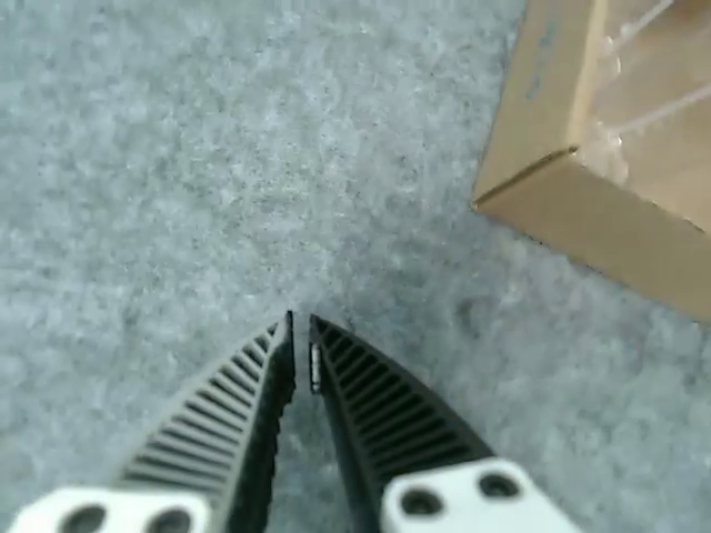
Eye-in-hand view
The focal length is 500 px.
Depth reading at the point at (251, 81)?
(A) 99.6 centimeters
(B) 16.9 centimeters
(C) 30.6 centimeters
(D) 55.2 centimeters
B
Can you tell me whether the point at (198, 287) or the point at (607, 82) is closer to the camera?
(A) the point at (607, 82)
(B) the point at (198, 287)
B
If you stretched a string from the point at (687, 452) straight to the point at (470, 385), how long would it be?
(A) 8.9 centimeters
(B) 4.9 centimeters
A
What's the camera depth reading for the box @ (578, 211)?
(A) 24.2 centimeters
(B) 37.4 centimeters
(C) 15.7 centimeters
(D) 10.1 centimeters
C
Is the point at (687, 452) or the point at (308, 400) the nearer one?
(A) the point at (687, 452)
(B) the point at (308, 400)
B
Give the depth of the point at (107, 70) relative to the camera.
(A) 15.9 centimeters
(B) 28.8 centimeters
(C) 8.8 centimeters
A
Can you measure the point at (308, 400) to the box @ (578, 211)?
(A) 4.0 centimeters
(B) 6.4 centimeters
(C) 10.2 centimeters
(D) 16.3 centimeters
C
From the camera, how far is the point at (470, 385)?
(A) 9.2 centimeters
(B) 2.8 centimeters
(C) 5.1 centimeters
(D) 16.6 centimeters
D
